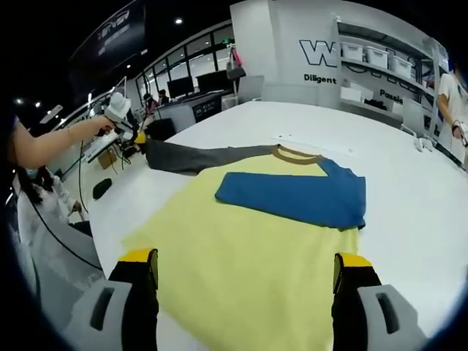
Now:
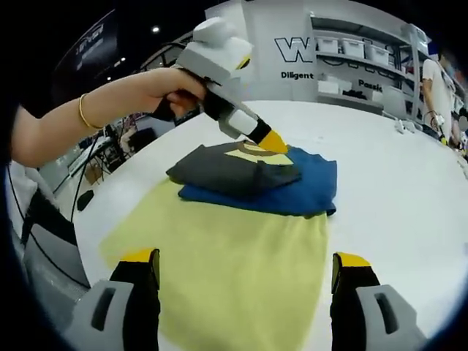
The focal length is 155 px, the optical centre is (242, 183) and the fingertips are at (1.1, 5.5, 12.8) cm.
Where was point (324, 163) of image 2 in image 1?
[354, 178]
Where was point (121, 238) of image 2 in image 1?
[148, 234]
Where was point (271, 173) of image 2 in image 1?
[306, 184]
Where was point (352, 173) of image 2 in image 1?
[378, 190]
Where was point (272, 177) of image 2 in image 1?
[307, 187]
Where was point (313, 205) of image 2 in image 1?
[346, 220]
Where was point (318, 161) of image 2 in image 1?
[349, 175]
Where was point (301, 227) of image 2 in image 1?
[335, 239]
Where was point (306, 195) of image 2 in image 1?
[340, 209]
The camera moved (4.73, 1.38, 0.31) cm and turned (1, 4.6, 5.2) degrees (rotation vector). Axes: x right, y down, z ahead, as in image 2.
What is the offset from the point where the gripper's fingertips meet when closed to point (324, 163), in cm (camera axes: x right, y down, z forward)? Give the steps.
Match in image 1: (354, 178)
Lens distortion: too large to triangulate
Estimated depth ≈ 28.3 cm
Right of the camera ≈ 16.8 cm
Down from the camera ≈ -4.0 cm
Offset = (right, down, depth) - fingertips = (16.8, -4.0, 28.3) - (1.1, 5.5, 12.8) = (15.7, -9.5, 15.5) cm
Between the fingers? no
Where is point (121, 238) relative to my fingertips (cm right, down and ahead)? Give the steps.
Match in image 1: (148, 234)
Lens distortion: too large to triangulate
Estimated depth ≈ 21.7 cm
Right of the camera ≈ -23.3 cm
Down from the camera ≈ 10.6 cm
Offset = (right, down, depth) - fingertips = (-23.3, 10.6, 21.7) - (1.1, 5.5, 12.8) = (-24.4, 5.1, 8.9) cm
Between the fingers? no
